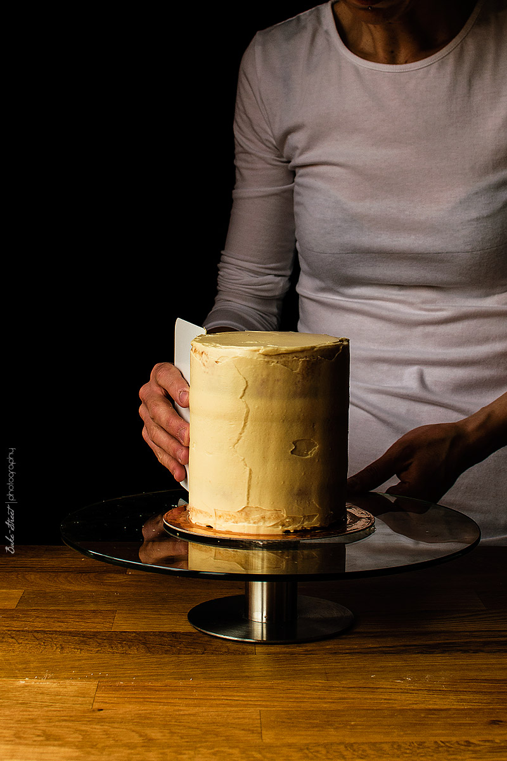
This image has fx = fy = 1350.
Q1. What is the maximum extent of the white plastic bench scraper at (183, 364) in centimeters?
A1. Around 17.0 cm.

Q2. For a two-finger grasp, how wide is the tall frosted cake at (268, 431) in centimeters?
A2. Around 14.0 cm.

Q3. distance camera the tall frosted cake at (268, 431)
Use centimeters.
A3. Around 119.6 cm.

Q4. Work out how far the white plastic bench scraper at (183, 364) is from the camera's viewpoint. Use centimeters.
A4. Around 139.5 cm.

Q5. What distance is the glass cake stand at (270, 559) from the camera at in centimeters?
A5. Around 112.8 cm.

